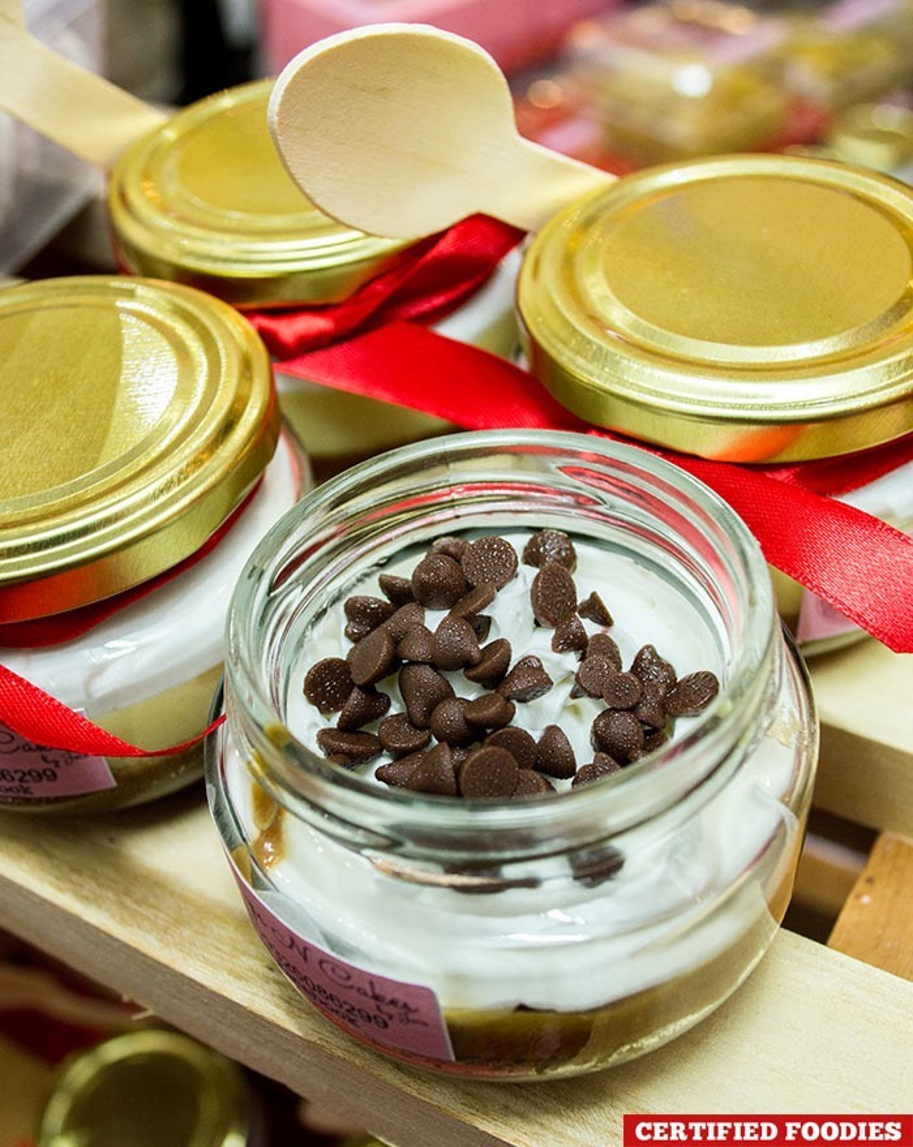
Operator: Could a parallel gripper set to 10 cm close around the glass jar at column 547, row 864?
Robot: Yes
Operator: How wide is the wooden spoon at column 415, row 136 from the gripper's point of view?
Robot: 3.5 cm
